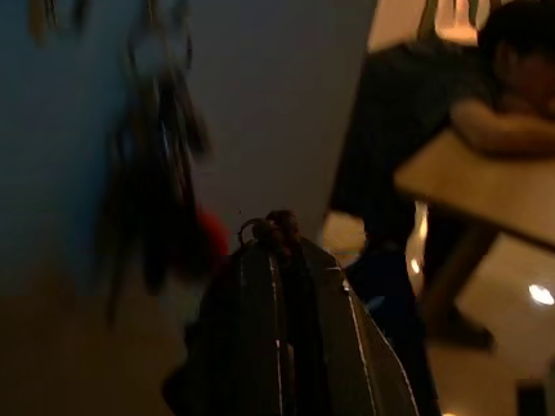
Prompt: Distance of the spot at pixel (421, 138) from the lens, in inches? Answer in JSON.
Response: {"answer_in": 37.5}

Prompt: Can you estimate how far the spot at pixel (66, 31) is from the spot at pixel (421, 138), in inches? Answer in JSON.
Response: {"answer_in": 34.1}

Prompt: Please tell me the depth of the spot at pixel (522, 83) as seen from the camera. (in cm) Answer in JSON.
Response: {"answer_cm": 94.2}

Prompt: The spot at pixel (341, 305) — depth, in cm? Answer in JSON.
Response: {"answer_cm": 8.1}

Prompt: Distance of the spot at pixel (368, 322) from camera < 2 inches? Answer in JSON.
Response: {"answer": false}

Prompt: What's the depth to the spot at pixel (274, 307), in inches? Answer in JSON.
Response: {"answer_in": 3.2}

